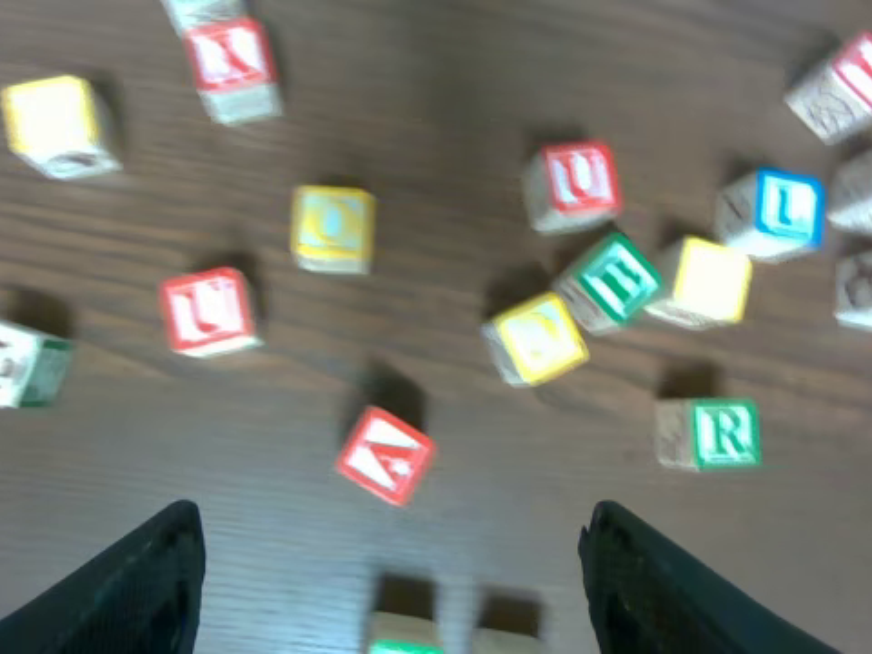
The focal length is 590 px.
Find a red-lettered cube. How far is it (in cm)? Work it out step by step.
Pixel: (206, 298)
Edge pixels: (167, 323), (250, 304)
Size in pixels = √((250 − 167)² + (323 − 304)²) = 85 px
Actual size ≈ 3.4 cm
Distance from the camera = focal length × actual size ÷ size in pixels = 590 × 3.4 ÷ 85 = 23.6 cm
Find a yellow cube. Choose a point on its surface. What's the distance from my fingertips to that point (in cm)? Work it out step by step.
Where the fingertips would meet: at (383, 535), depth ≈ 9.5 cm
Yellow cube: at (331, 208), depth ≈ 24.8 cm
Ahead = object depth − fingertip depth = 24.8 − 9.5 = 15.3 cm
Right of the fingertips ≈ -2.3 cm
Down from the fingertips ≈ -8.4 cm
Total distance = √(ahead² + right² + down²) = √(15.3² + (-2.3)² + (-8.4)²) = 17.6 cm
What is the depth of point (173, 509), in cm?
9.1
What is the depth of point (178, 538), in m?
0.090
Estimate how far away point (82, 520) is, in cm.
25.5
